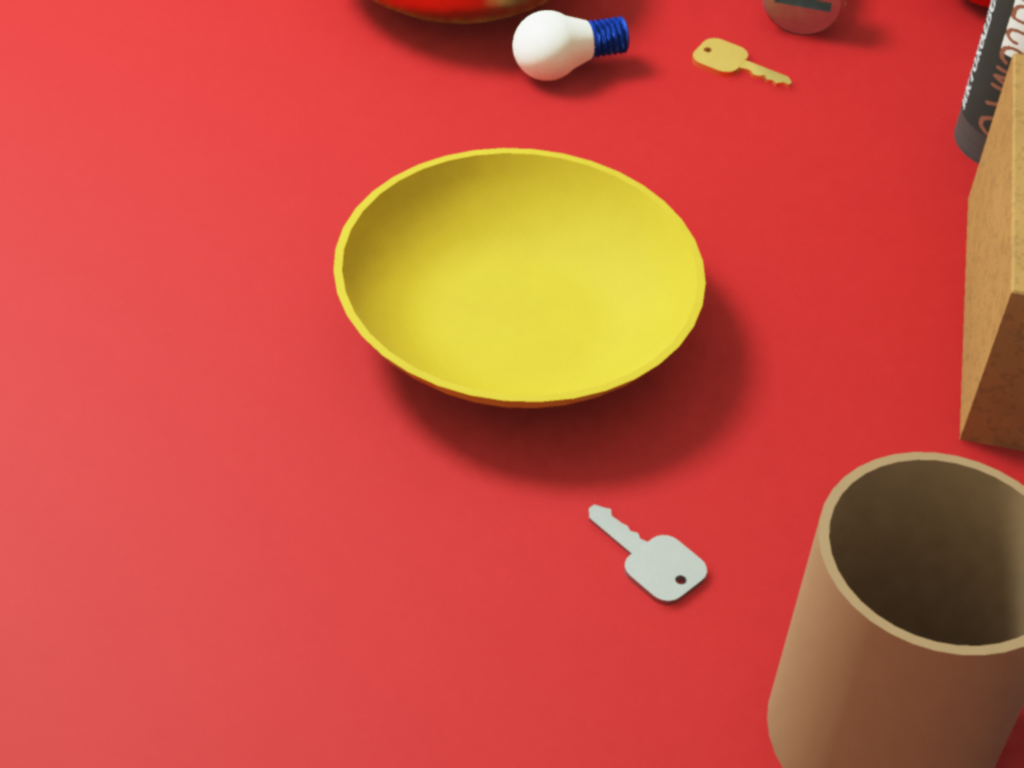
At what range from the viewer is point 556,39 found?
0.773 meters

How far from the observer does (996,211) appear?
2.189 ft

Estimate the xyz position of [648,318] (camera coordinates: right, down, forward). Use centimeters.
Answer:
(5.2, -2.5, 67.7)

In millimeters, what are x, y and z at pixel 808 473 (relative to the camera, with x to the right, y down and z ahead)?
(107, 32, 642)

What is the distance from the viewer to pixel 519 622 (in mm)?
590

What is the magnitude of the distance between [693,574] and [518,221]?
7.08 inches

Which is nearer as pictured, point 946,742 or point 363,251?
point 946,742

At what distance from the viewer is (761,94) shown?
2.613 feet

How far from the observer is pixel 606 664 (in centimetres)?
58.0

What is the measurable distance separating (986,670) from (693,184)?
318mm

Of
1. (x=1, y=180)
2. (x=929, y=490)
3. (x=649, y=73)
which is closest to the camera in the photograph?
(x=929, y=490)

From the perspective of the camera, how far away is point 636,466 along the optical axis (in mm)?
640

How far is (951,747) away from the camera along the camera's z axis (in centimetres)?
51.0

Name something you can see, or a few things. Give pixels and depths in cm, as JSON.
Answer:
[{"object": "bulb", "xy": [565, 43], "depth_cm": 77.5}]

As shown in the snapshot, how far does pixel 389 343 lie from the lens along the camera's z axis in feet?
2.145

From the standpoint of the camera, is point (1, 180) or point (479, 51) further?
point (479, 51)

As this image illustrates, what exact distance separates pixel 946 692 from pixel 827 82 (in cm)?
38.7

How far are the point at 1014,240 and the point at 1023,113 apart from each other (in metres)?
0.075
